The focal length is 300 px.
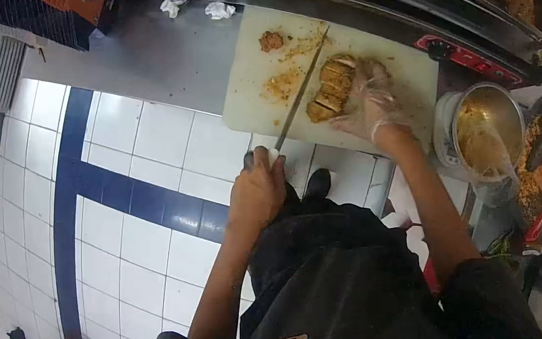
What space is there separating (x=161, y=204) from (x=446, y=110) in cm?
131.3

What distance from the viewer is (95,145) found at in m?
1.43

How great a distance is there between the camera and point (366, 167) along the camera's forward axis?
141.0 centimetres

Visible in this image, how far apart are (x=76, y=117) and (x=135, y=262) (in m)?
0.87

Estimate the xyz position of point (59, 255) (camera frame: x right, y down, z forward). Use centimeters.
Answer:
(-136.7, 54.8, 151.0)

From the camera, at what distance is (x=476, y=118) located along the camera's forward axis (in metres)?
0.46

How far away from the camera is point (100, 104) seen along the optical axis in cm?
141.2

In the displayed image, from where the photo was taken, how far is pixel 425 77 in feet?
1.66

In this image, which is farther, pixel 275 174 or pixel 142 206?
pixel 142 206

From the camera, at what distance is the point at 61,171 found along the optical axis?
144.0cm

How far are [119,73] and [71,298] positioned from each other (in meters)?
1.80

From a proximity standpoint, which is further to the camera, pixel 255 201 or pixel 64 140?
pixel 64 140

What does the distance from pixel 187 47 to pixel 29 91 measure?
1630 mm

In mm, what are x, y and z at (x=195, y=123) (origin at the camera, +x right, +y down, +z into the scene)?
(-361, -214, 1380)

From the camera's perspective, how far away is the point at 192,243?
1453mm

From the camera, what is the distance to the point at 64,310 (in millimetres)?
1579

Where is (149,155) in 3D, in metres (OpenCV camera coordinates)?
(-0.613, -0.067, 1.420)

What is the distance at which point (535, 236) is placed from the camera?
1.363 ft

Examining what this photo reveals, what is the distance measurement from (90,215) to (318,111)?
147.9cm

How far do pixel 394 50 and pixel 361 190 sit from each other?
0.90m

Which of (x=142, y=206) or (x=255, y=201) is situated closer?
(x=255, y=201)
